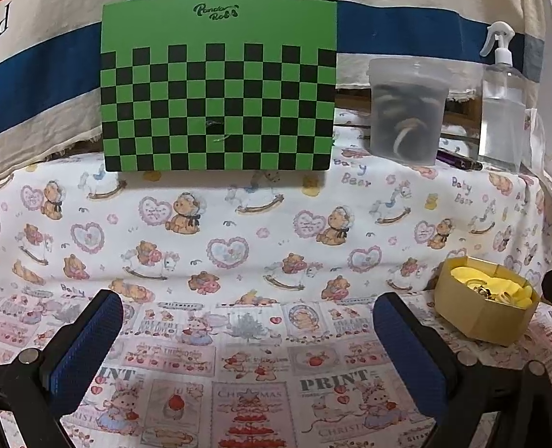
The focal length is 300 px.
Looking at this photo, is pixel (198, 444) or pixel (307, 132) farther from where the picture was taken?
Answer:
pixel (307, 132)
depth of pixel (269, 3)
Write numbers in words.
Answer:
sixteen centimetres
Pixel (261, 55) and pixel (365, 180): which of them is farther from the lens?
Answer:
pixel (365, 180)
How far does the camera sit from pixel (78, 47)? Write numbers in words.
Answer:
eighteen centimetres
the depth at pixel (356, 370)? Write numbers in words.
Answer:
twenty-one centimetres
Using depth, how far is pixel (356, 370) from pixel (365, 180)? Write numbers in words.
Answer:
sixteen centimetres
